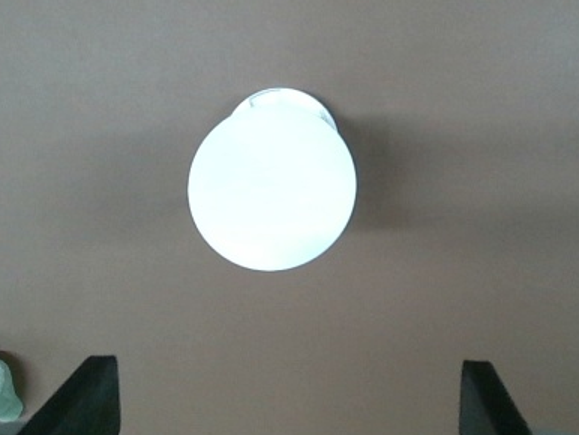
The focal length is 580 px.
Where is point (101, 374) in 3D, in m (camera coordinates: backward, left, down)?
(-0.145, 0.045, 0.037)

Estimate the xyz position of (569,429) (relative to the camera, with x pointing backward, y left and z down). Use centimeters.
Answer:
(-66.6, -32.3, 24.5)

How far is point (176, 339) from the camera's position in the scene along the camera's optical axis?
673 millimetres

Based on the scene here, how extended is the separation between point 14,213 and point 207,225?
1.137 feet

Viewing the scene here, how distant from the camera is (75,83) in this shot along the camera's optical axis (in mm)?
617

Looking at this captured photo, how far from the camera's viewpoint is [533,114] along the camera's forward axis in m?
0.593

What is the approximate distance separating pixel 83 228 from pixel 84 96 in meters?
0.143

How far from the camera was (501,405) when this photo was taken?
125 mm

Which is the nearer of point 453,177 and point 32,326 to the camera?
point 453,177

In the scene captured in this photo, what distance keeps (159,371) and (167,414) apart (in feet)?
0.177

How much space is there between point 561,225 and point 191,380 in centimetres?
44.8

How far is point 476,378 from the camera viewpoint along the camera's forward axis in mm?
140

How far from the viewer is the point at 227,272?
652 mm

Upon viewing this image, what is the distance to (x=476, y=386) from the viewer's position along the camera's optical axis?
5.38 inches

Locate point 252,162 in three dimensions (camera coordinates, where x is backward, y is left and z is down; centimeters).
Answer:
(-40.1, 2.5, -3.8)

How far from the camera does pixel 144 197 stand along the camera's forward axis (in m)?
0.639

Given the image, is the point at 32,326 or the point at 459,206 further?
the point at 32,326

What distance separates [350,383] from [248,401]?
0.388 ft

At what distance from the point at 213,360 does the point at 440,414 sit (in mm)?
266

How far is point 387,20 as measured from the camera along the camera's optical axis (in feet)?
1.910

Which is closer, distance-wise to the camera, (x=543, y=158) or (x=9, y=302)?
(x=543, y=158)
